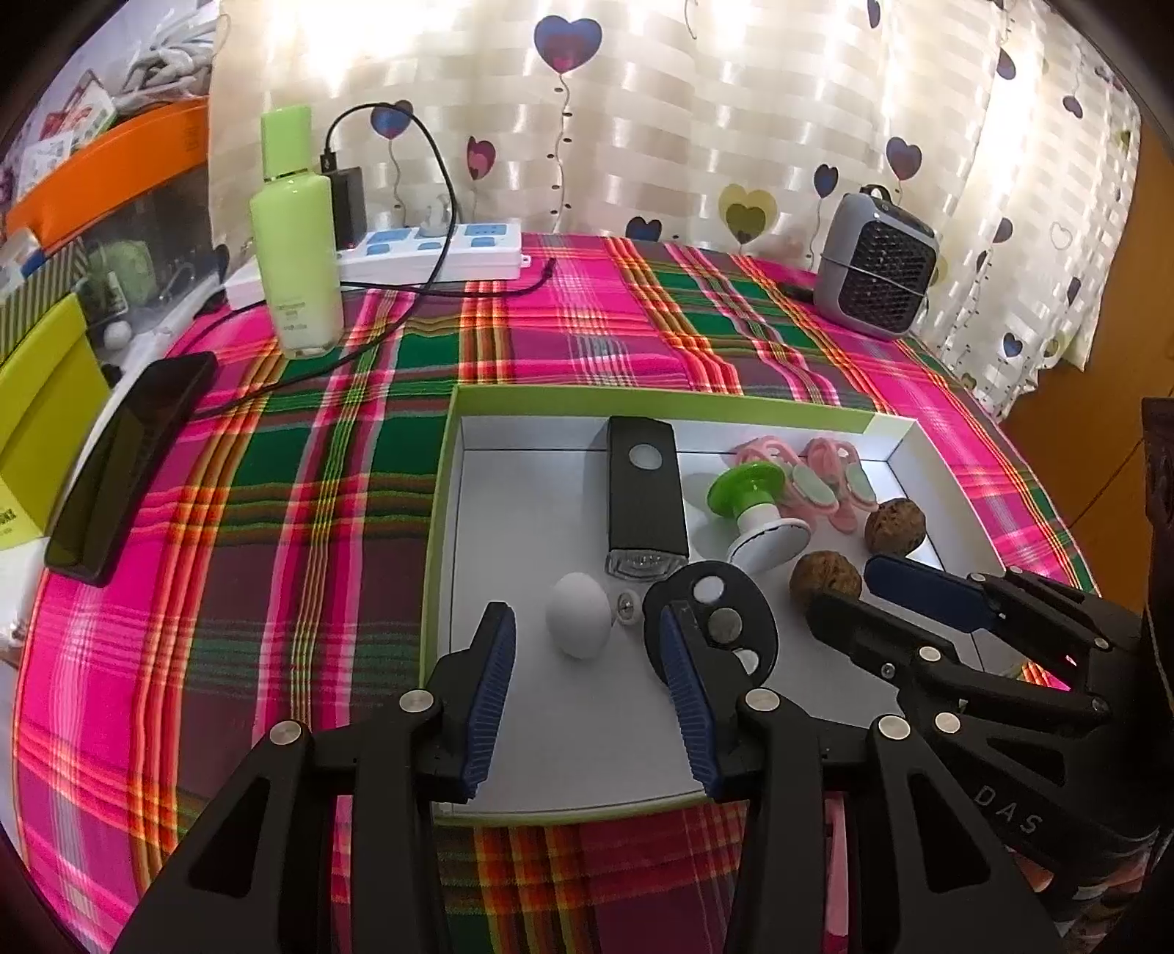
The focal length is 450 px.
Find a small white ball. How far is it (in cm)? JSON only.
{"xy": [577, 607], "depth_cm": 12.7}
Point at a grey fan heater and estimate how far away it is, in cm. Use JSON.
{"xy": [878, 263], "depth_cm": 29.4}
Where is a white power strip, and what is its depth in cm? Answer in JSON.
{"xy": [486, 249], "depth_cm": 28.8}
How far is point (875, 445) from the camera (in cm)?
21.2
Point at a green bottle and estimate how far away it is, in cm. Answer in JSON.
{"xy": [291, 213], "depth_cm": 15.8}
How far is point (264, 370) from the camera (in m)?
0.214
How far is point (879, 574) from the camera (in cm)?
14.9
